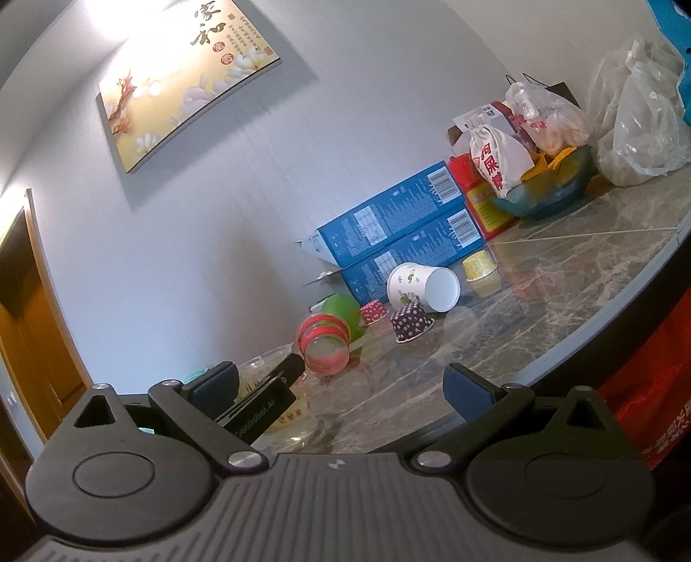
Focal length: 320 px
Q: Does the spot at 104,378 fall at a range of less than 2400 millimetres from the camera?
A: Yes
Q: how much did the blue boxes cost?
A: Can't tell the price of the blue boxes from the photo.
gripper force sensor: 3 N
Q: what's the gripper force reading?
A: 3 N
Q: Give the depth of the yellow cup at 479,265 relative to the camera. I need it in millimeters.
A: 410 millimetres
Q: I'd like the distance from the camera to the red dotted cup at 374,311. I need it in millimeters.
A: 548 millimetres
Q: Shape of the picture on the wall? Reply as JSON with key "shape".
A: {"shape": "rectangular"}
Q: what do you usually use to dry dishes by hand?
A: a dish towel
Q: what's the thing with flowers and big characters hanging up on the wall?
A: a wall picture
